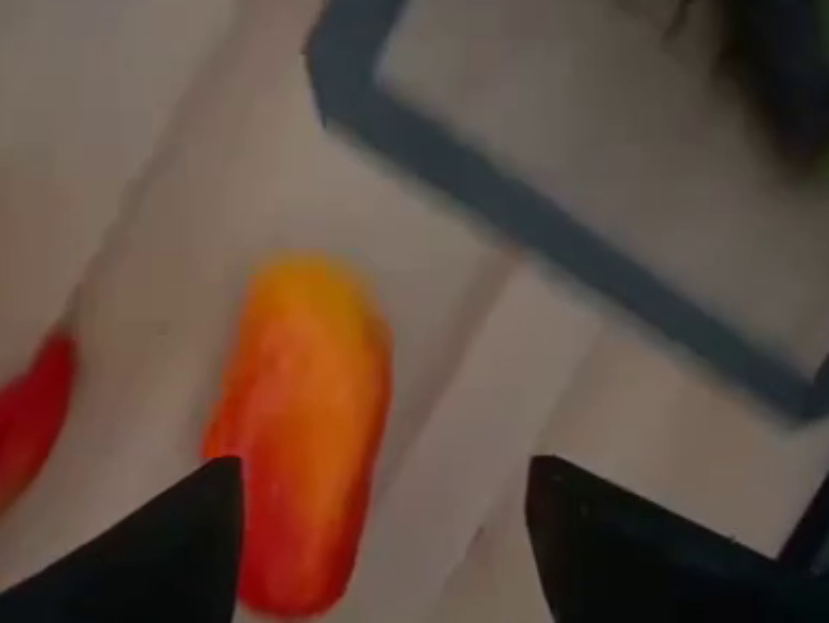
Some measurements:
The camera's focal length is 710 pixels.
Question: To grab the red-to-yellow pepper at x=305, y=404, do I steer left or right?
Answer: The answer is left.

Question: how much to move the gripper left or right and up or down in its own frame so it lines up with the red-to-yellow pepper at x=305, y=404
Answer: Go 1.8cm to the left and 2.9cm down.

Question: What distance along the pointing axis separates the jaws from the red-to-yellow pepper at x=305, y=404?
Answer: Looks like 10.3cm.

